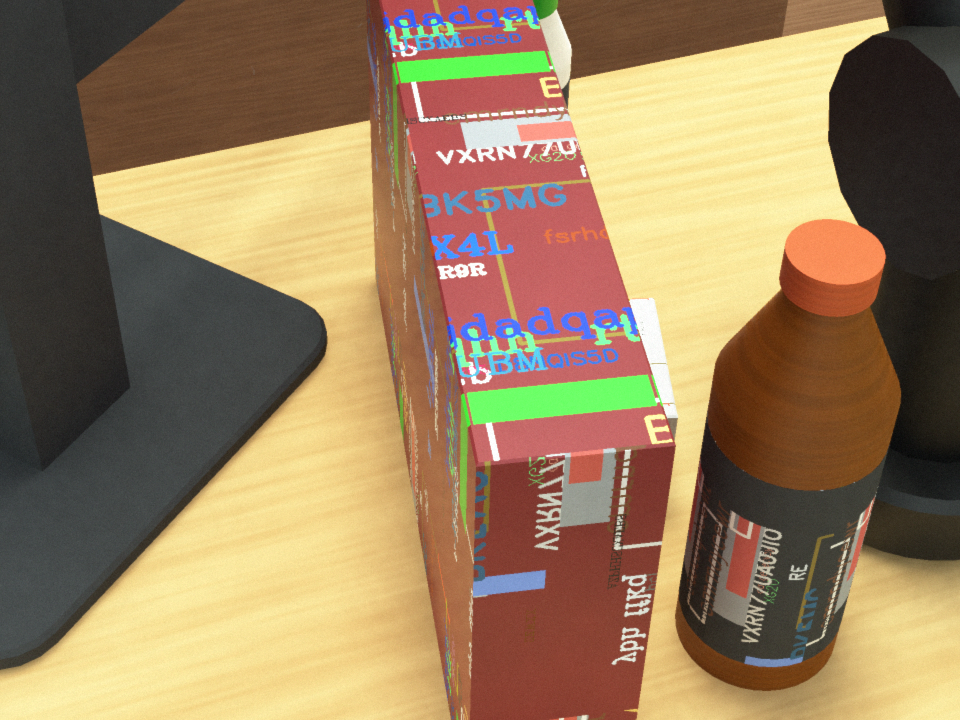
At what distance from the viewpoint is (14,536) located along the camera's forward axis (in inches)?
26.01

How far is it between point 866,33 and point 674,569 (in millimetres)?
392

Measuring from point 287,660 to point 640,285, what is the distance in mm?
253

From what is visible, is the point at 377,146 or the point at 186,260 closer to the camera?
the point at 377,146

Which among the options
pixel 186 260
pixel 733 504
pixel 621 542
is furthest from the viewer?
pixel 186 260

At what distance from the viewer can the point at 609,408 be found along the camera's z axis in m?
0.478

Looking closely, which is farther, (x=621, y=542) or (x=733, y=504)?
(x=733, y=504)

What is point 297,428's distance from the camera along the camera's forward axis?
717mm

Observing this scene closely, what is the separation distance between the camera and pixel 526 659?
52.9 centimetres

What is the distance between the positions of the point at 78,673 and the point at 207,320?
0.589 ft

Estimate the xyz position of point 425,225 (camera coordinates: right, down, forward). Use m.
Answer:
(-0.017, -0.042, 0.534)

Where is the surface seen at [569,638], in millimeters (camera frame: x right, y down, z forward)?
(27, 85, 524)

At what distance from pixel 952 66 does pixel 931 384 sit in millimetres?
140

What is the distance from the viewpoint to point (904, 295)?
2.039 feet

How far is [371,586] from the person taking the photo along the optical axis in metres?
0.659

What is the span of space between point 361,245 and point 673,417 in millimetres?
210

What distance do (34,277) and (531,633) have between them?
0.784 ft

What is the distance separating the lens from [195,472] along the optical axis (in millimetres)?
685

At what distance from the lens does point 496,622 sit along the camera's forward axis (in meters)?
0.513

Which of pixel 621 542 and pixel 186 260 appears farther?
pixel 186 260

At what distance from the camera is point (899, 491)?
652 mm

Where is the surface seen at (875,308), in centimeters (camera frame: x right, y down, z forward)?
(14.8, -1.9, 64.5)

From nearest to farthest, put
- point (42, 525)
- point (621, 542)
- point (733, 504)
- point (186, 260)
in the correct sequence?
point (621, 542), point (733, 504), point (42, 525), point (186, 260)
